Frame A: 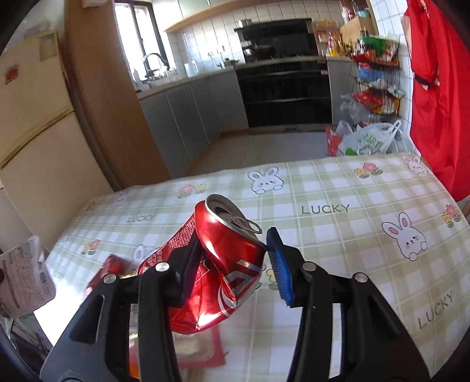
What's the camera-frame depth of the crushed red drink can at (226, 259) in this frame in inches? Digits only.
3.6
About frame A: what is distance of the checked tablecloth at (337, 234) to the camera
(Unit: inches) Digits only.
9.8
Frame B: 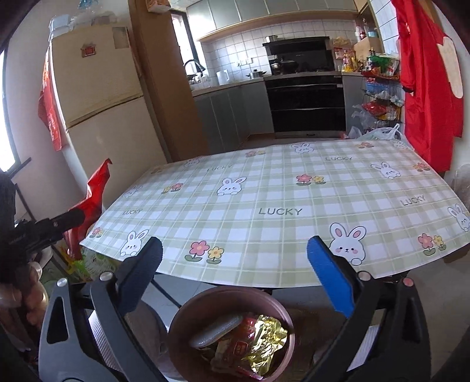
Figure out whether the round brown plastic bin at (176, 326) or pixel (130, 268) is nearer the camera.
pixel (130, 268)
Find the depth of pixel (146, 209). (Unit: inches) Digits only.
20.9
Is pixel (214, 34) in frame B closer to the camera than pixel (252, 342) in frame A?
No
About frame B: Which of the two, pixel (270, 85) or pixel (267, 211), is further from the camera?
pixel (270, 85)
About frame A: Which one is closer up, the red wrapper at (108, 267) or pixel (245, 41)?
red wrapper at (108, 267)
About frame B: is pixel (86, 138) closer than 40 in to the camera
Yes
